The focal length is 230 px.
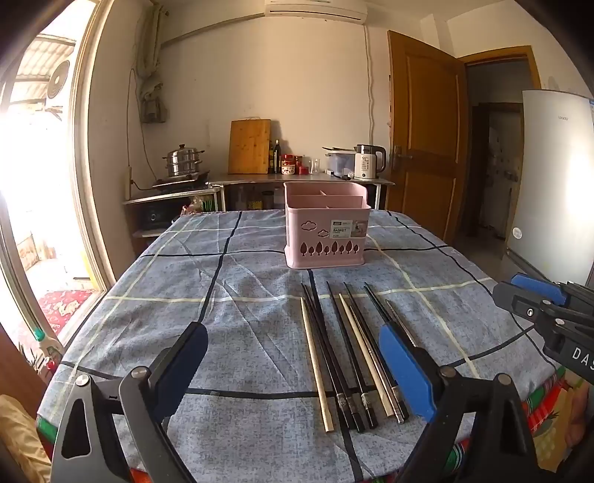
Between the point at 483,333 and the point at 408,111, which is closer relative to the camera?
the point at 483,333

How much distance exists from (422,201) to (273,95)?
1421 millimetres

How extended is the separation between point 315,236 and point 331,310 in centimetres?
13.9

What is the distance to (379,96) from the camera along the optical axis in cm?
145.4

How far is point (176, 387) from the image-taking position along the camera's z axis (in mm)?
70

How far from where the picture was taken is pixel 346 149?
4.980 feet

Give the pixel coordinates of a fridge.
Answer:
(553, 178)

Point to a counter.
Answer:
(297, 180)

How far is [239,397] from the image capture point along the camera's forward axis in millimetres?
185

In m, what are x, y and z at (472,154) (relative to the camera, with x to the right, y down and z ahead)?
(2.345, -1.386, 2.077)

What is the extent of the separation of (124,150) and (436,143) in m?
2.261

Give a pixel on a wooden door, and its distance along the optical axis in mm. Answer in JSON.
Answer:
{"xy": [423, 126], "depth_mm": 1259}

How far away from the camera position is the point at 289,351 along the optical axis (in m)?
0.241

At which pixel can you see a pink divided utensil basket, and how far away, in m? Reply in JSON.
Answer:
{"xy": [327, 227], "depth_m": 0.383}

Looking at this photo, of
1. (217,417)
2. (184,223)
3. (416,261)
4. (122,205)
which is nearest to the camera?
(217,417)

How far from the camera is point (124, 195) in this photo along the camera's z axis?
1212mm

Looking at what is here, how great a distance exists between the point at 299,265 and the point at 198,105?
5.768 feet

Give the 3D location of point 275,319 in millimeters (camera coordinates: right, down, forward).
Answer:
(-24, 76, 286)

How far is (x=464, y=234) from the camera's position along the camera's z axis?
2586 mm

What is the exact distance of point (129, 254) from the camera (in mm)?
1348

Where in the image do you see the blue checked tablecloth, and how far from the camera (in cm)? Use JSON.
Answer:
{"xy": [241, 297], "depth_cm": 32.7}

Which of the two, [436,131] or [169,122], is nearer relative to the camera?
[436,131]
